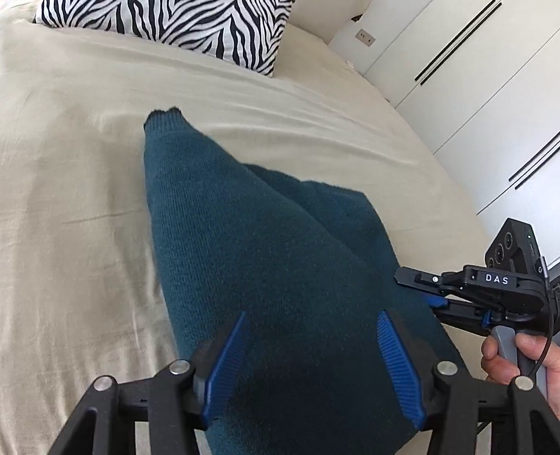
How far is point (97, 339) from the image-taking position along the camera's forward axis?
5.16 inches

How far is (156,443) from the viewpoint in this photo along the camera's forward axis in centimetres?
4.5

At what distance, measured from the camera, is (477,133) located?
54.89 inches

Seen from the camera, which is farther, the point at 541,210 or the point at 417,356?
the point at 541,210

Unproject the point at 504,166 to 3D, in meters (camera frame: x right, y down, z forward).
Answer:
(1.316, -0.388, 1.253)

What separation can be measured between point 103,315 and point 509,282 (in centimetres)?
28.9

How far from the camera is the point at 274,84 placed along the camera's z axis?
0.52 metres

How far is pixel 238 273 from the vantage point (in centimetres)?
14.7

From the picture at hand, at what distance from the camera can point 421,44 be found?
1667 mm

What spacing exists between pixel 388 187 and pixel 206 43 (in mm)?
466

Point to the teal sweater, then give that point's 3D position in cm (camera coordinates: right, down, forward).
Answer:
[266,271], at (-0.8, 2.4, 15.6)

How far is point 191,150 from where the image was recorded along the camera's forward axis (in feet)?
0.64

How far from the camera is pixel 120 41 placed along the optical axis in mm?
349

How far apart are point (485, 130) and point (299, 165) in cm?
168.1

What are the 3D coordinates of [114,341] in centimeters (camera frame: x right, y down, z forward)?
(-10.1, 6.5, 13.6)

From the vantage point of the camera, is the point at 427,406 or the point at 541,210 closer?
the point at 427,406

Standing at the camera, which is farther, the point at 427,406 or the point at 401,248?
the point at 401,248

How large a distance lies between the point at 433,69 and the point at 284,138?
196.5cm

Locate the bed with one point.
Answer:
[47, 197]
